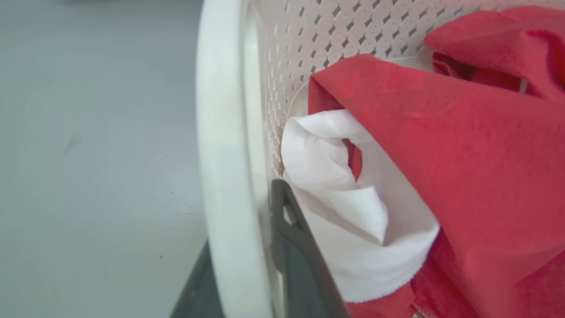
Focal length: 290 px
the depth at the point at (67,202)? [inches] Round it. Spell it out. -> Nine inches.
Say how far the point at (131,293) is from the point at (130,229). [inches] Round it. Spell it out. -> Two inches.
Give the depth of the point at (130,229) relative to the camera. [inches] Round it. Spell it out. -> Nine inches.
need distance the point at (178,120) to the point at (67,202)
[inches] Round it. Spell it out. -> Five inches.
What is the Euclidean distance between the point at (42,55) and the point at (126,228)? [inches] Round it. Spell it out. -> Seven inches.
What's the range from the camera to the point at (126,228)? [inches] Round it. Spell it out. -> Nine inches.
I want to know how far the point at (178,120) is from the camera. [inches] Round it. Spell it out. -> Ten inches.
